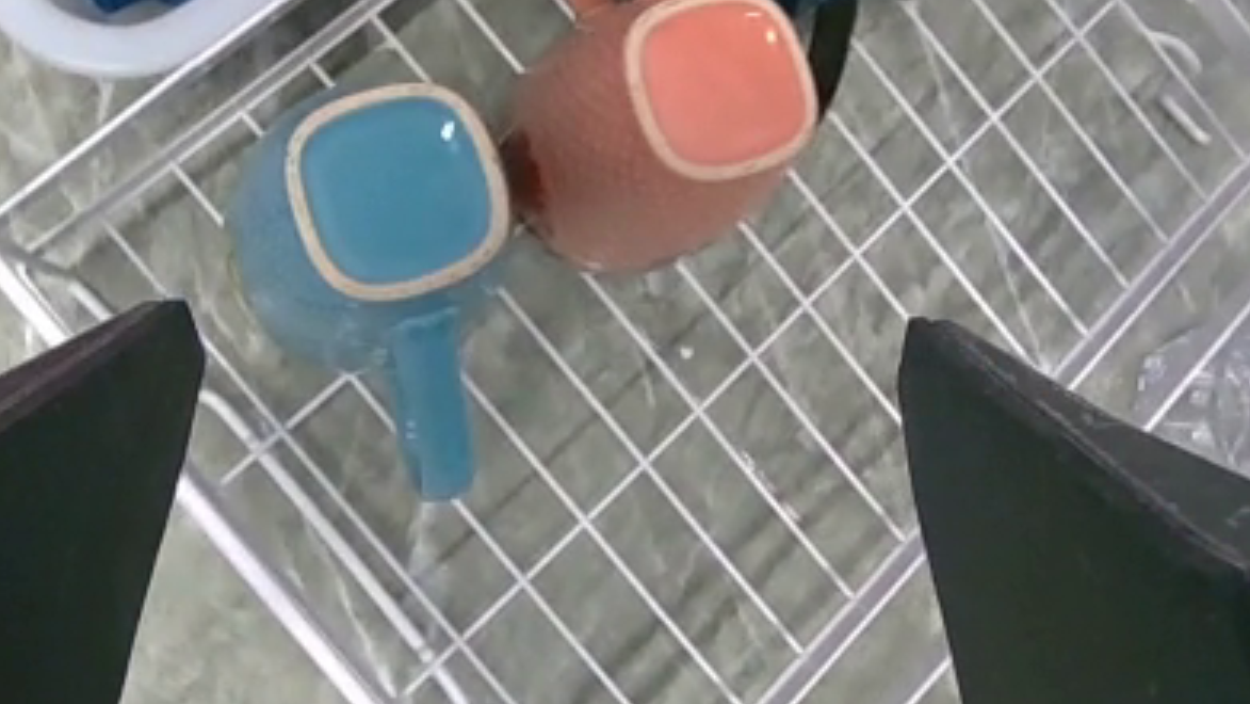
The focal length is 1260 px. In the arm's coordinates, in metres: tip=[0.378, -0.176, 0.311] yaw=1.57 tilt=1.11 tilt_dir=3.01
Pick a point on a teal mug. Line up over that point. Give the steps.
Teal mug: at (369, 216)
Going straight down, the gripper lands at: (403, 404)
Gap right in the picture ≈ -0.012 m
Gap up in the picture ≈ 0.042 m
Picture right, in the arm's axes = (cos(yaw), sin(yaw)) = (cos(1.57), sin(1.57)) = (0.001, 1.000)
Picture up, in the arm's axes = (-sin(yaw), cos(yaw)) = (-1.000, 0.001)
Move = gap right · picture right + gap up · picture up = -0.012 · (0.001, 1.000) + 0.042 · (-1.000, 0.001) = (-0.042, -0.012) m
Target = tip + move = (0.378, -0.176) + (-0.042, -0.012) = (0.336, -0.188) m
Distance to move = √((-0.042)² + (-0.012)²) = 0.044 m
Already lined up (within 0.02 m)? 0.044 ≥ 0.02, so no
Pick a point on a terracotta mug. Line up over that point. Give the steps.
Terracotta mug: at (660, 120)
Going straight down, the gripper lands at: (403, 404)
Gap right in the picture ≈ 0.059 m
Gap up in the picture ≈ 0.071 m
Picture right, in the arm's axes = (cos(yaw), sin(yaw)) = (cos(1.57), sin(1.57)) = (0.001, 1.000)
Picture up, in the arm's axes = (-sin(yaw), cos(yaw)) = (-1.000, 0.001)
Move = gap right · picture right + gap up · picture up = 0.059 · (0.001, 1.000) + 0.071 · (-1.000, 0.001) = (-0.071, 0.059) m
Target = tip + move = (0.378, -0.176) + (-0.071, 0.059) = (0.307, -0.117) m
Distance to move = √((-0.071)² + 0.059²) = 0.092 m
Already lined up (within 0.02 m)? 0.092 ≥ 0.02, so no
